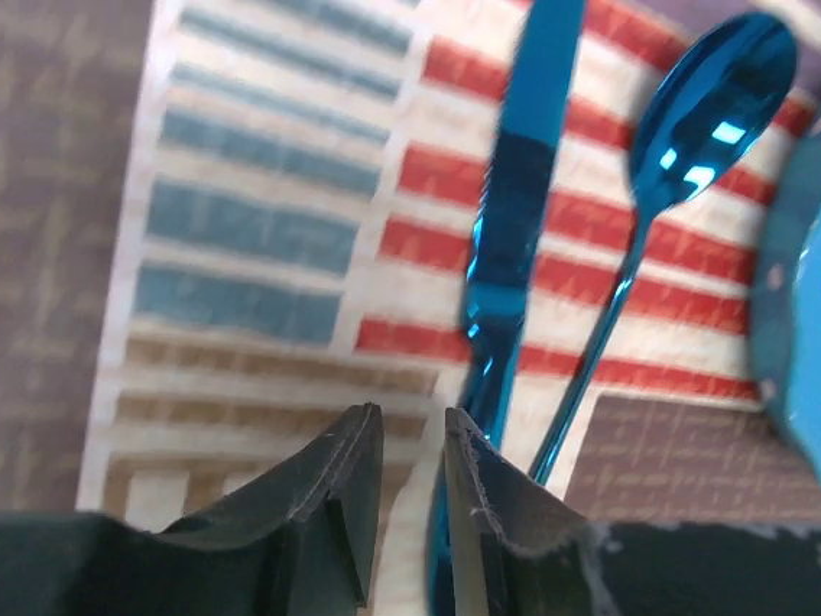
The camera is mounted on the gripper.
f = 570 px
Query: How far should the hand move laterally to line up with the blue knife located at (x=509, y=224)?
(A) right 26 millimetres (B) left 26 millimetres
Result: (A)
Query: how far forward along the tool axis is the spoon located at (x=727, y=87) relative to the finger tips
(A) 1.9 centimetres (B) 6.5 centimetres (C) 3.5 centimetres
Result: (B)
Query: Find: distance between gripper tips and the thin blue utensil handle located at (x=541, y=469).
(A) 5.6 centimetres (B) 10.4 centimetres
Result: (A)
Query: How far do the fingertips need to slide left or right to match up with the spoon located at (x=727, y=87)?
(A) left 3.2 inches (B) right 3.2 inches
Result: (B)
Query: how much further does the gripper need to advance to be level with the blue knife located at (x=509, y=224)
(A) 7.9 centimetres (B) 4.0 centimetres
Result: (B)
